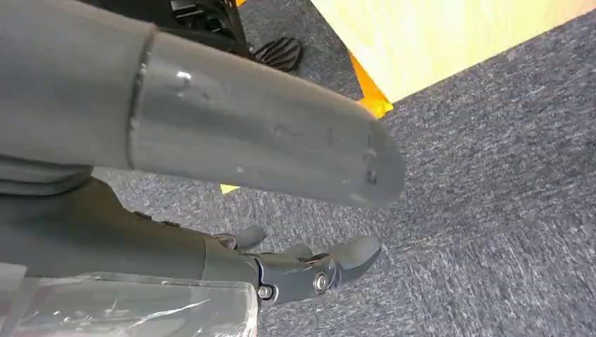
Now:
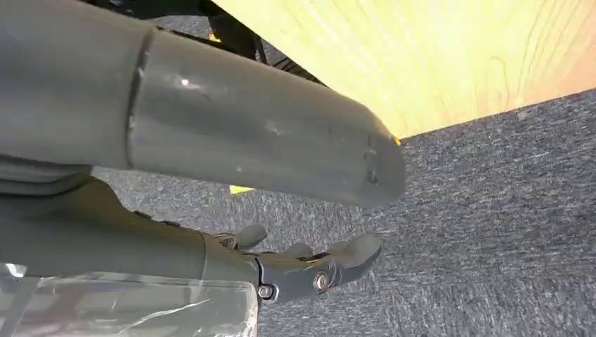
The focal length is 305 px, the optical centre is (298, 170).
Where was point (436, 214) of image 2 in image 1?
[442, 171]
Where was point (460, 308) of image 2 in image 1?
[484, 264]
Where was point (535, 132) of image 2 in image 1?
[527, 69]
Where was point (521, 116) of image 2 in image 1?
[510, 57]
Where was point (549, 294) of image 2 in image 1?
[574, 229]
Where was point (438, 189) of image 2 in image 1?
[439, 145]
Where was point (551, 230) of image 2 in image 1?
[563, 163]
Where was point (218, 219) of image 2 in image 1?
[212, 222]
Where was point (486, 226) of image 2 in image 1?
[496, 172]
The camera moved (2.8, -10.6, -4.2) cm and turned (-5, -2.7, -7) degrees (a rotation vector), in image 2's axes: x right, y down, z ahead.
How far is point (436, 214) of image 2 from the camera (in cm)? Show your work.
Same point in image 1: (442, 171)
Lens distortion: small
Corrected for the turn = (442, 171) rotated by (5, 2.7, 7) degrees = (461, 163)
Shift in y = 163 - 214 = -51 px
Pixels from centre = 163 - 170 = -7 px
Depth = (focal length * move down - pixels from centre * move ahead) / shift = (305 * (-10.6) - (-7) * (-4.2)) / (-51) = (-3233 - 29.4) / (-51) = -3262.4 / (-51) = 64.0 cm
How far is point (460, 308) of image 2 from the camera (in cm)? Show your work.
Same point in image 1: (484, 264)
Lens distortion: small
Corrected for the turn = (484, 264) rotated by (5, 2.7, 7) degrees = (488, 261)
Shift in y = 261 - 308 = -47 px
Pixels from centre = 261 - 170 = 91 px
Depth = (focal length * move down - pixels from centre * move ahead) / shift = (305 * (-10.6) - 91 * (-4.2)) / (-47) = (-3233 - (-382.2)) / (-47) = -2850.8 / (-47) = 60.7 cm
